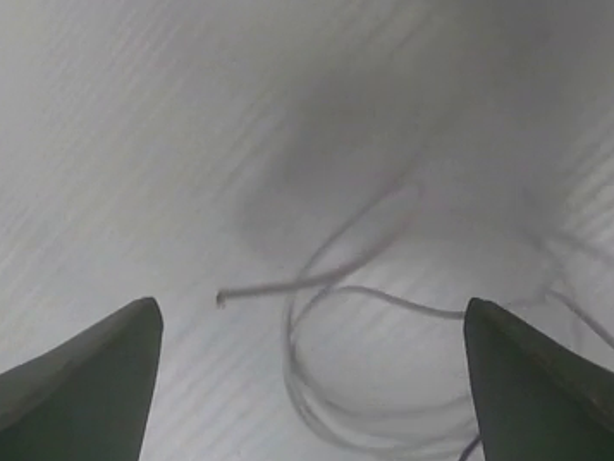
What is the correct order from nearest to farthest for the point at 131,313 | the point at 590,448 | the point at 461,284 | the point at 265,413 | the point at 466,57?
the point at 590,448 → the point at 131,313 → the point at 466,57 → the point at 461,284 → the point at 265,413

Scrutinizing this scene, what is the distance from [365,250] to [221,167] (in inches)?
1.76

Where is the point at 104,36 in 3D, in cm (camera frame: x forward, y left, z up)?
(17.6, 5.2, 5.0)

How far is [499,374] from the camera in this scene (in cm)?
12.6

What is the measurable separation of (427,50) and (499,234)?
0.166 feet

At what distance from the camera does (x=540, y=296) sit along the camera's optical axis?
7.01 inches

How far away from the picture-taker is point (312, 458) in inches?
8.29

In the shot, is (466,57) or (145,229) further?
(145,229)

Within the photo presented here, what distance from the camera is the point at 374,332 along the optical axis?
191 mm

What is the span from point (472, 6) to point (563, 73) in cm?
2.7

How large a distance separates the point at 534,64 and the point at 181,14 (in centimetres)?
8.7

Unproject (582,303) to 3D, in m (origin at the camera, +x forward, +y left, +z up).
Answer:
(0.177, -0.073, -0.019)

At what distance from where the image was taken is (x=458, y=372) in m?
0.19

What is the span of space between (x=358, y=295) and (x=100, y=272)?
0.253 feet

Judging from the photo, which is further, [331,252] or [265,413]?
[265,413]

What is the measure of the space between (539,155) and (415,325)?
5.7 centimetres

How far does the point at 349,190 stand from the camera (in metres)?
0.18

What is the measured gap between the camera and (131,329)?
13.2cm

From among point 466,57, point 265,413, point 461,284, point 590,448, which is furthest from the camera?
point 265,413

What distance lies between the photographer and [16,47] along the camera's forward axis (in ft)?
0.59

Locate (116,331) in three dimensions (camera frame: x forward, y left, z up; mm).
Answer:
(127, 36, -19)

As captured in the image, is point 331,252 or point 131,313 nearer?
point 131,313

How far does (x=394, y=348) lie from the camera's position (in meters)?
0.19
